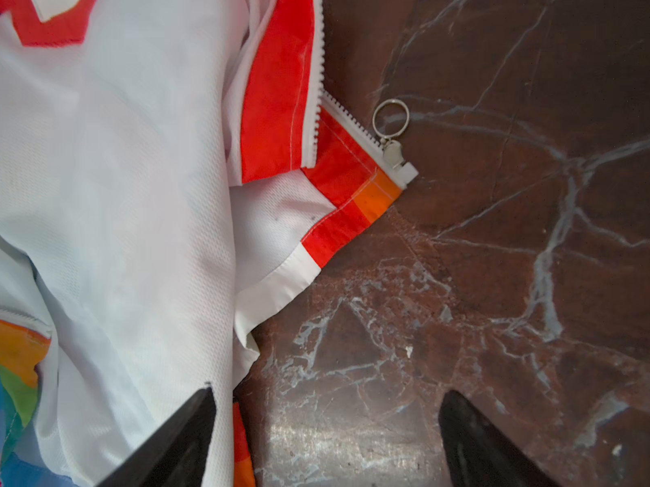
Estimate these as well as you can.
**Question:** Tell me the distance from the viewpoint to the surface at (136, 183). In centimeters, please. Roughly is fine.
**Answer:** 16cm or so.

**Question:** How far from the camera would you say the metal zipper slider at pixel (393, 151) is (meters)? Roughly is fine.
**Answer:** Its depth is about 0.15m.

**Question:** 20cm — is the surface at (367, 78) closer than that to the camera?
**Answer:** Yep.

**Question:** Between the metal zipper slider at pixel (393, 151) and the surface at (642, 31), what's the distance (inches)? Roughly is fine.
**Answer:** Somewhere around 5in.

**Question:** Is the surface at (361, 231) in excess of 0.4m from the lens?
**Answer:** Nope.

